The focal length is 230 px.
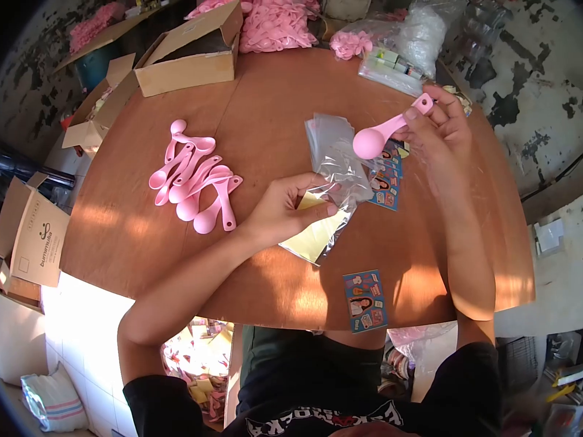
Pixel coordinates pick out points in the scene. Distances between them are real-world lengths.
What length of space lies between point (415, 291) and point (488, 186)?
43.3 centimetres

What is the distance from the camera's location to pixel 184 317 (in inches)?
9.95

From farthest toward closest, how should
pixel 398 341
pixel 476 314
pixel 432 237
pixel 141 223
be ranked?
pixel 398 341 → pixel 432 237 → pixel 141 223 → pixel 476 314

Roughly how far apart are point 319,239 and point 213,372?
0.881 meters

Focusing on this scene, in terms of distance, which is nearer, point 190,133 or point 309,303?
point 309,303

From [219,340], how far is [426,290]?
792 millimetres

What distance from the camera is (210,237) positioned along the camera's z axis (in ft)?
1.050

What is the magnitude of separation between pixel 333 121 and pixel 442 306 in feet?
1.360

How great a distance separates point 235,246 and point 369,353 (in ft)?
1.246

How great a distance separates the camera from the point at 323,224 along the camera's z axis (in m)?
0.301

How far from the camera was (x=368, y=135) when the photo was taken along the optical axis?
0.227 meters

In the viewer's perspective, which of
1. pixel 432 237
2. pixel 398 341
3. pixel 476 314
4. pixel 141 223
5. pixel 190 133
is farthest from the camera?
pixel 398 341

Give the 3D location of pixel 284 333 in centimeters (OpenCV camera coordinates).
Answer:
(-2.0, 26.2, 46.9)

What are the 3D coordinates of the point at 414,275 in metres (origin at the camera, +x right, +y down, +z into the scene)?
(0.204, 0.095, 0.331)

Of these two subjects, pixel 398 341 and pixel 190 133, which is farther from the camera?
pixel 398 341

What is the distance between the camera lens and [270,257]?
0.326m

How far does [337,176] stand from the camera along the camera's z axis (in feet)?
0.875

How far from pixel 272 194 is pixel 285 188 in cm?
1.8

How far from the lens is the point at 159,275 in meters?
0.265

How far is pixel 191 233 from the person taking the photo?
0.329 m

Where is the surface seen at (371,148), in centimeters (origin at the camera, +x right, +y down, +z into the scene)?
(8.8, -7.9, 23.2)

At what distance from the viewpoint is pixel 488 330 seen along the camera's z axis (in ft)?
0.688

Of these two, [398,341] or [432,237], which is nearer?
[432,237]
